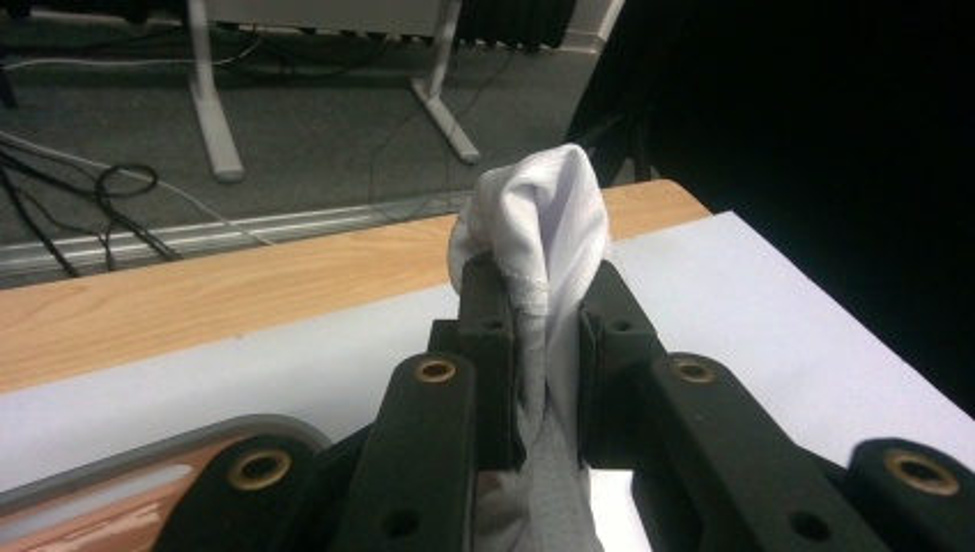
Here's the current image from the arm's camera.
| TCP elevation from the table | 0.22 meters. |
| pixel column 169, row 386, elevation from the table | 0.00 meters. |
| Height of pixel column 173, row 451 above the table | 0.08 meters. |
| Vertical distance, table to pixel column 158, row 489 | 0.05 meters. |
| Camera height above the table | 0.30 meters. |
